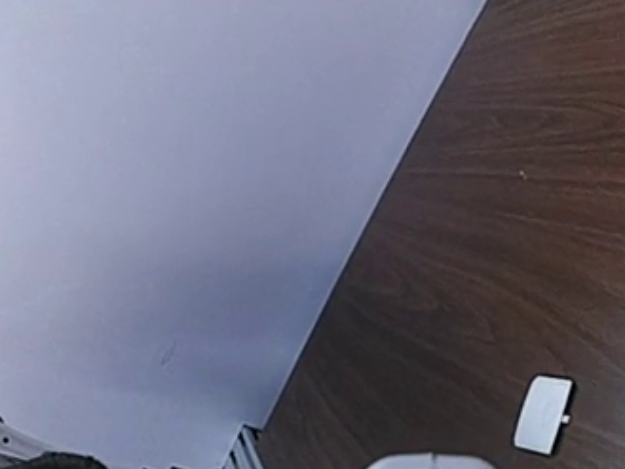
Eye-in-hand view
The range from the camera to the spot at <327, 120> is 823mm.
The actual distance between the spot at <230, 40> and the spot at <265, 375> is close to 432mm.
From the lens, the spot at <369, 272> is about 728mm away.
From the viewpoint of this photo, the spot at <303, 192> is 825mm away.
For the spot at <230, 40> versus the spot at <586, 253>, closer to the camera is the spot at <586, 253>.
